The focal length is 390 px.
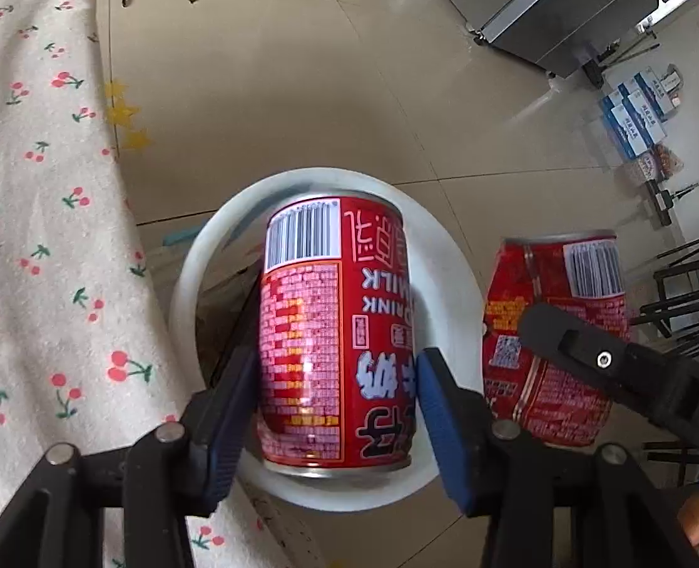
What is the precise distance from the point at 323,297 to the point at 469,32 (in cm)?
150.5

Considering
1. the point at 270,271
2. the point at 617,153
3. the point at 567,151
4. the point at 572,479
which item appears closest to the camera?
the point at 572,479

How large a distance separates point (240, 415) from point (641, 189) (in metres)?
2.874

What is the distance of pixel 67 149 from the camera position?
0.128 meters

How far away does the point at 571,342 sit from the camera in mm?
124

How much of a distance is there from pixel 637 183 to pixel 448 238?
2668mm

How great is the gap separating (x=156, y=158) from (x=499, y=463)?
20.93 inches

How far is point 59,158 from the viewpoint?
0.410ft

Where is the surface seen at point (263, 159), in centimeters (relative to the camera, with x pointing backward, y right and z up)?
(-55.0, -13.0, 18.8)

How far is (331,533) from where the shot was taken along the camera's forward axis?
438 mm

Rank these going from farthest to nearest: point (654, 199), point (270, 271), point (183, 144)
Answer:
point (654, 199)
point (183, 144)
point (270, 271)

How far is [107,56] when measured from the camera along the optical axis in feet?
1.475

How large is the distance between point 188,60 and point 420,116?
0.513 meters

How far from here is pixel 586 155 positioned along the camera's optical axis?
1434 millimetres

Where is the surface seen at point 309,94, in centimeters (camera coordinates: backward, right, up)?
(-64.2, -7.2, 34.7)

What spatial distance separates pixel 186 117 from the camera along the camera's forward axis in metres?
0.501

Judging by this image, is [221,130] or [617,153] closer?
[221,130]

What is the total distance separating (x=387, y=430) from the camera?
3.99 inches

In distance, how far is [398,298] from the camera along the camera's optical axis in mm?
114

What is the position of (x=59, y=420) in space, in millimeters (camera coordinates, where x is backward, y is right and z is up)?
(-101, -101, -50)

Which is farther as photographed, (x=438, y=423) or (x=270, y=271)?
(x=270, y=271)

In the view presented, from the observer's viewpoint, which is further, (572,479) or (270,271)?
(270,271)

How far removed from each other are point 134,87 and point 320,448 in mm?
595
